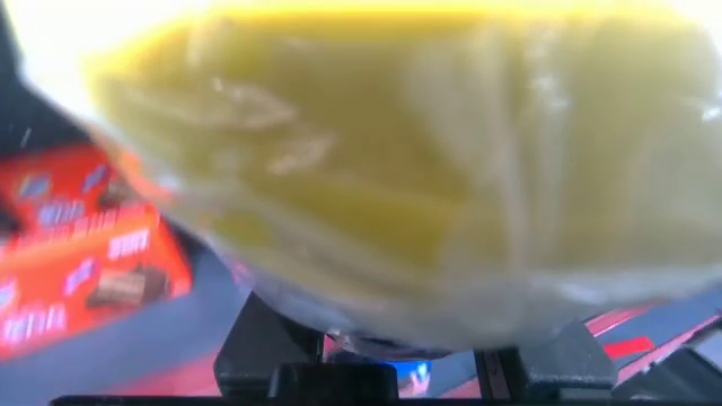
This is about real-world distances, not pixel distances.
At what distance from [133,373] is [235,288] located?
0.115 m

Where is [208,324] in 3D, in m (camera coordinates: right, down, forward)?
(-0.150, 0.115, 0.363)

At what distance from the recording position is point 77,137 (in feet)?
1.536

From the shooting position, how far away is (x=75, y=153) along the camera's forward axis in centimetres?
43.3

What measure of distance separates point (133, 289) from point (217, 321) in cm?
8.8

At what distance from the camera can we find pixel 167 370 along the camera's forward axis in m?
0.330

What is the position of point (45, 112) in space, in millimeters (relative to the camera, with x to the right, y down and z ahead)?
(-375, -116, 435)

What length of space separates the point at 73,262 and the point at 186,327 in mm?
115

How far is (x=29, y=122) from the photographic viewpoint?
433 millimetres

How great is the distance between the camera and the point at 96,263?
328mm

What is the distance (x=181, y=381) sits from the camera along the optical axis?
1.059ft

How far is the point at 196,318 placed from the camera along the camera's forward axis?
0.369m

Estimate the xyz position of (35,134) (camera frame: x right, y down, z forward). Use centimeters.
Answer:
(-39.5, -9.1, 44.4)

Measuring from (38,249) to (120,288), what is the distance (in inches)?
2.89

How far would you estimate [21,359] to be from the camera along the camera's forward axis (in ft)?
1.131

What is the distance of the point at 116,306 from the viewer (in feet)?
1.193

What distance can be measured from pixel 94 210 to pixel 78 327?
17.4 centimetres

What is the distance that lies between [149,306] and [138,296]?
0.78 inches
